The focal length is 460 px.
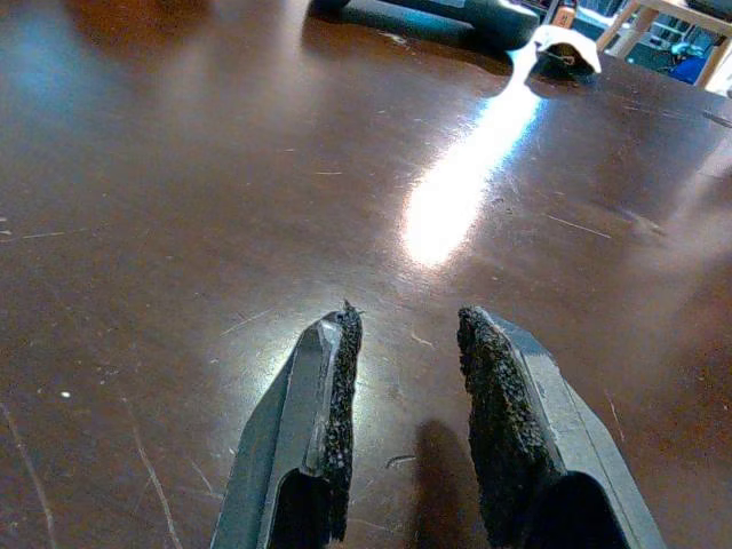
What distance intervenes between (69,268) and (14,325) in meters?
0.021

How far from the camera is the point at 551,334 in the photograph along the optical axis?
15.3 cm

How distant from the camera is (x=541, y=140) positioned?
269 millimetres

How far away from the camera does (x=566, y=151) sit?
26.4 cm

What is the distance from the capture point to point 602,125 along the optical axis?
1.047 feet

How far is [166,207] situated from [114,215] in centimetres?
1.6

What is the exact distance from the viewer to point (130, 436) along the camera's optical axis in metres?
0.100

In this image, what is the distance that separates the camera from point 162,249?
0.140 meters

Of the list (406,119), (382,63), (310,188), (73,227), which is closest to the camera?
(73,227)

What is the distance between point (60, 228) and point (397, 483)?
120mm

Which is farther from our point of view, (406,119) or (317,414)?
(406,119)

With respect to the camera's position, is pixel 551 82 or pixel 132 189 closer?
pixel 132 189

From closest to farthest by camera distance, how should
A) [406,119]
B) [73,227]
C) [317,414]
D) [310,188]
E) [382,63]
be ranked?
[317,414] < [73,227] < [310,188] < [406,119] < [382,63]

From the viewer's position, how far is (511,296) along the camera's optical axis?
0.531ft

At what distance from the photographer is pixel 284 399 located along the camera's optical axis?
0.078 m

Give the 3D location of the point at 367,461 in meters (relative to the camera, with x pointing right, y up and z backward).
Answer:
(0.000, -0.044, -0.107)

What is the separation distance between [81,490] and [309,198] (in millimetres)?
115

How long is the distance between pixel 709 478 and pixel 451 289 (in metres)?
0.087

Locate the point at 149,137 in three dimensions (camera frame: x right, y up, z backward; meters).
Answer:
(-0.085, 0.051, -0.180)

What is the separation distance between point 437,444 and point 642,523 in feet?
0.181

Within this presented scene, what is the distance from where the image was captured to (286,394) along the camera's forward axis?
0.259 feet

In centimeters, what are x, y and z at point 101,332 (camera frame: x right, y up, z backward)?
(-6.7, -1.6, -11.6)

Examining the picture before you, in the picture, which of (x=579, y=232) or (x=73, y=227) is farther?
(x=579, y=232)
